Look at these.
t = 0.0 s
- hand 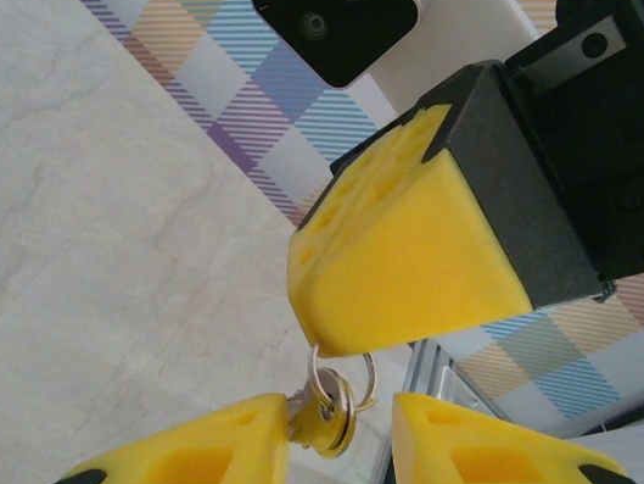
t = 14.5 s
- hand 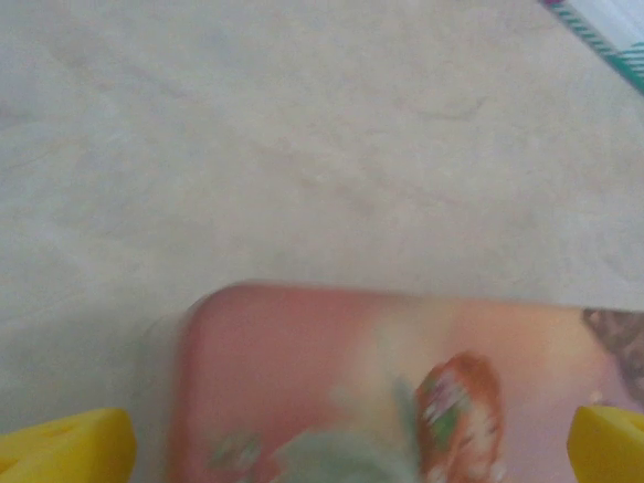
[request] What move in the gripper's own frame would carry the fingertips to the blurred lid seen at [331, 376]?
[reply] 4 millimeters to the left, 9 millimeters up and 7 millimeters forward.
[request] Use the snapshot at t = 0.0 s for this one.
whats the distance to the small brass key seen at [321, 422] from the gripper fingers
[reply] I estimate 4 millimeters.
